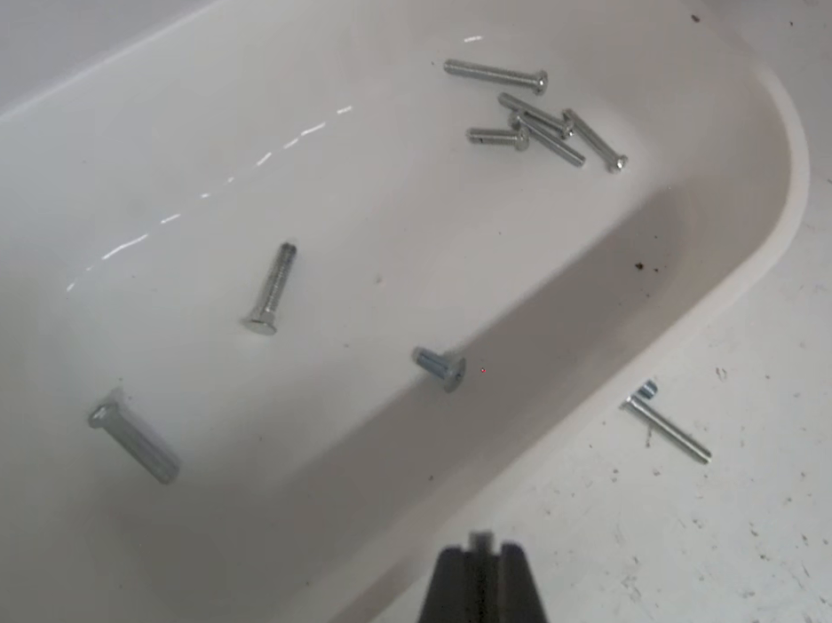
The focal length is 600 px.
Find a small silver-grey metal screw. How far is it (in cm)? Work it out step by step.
Location: (258, 321)
Opposite edges: (255, 332), (297, 251)
Size in the image = sqrt((297 - 255)**2 + (332 - 251)**2) = 91 px
Real size ~ 3.1 cm
Distance = focal length * real size / size in the image = 600 * 3.1 / 91 = 20.4 cm
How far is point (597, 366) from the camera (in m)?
0.208
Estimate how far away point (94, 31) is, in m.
0.274
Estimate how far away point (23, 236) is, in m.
0.197
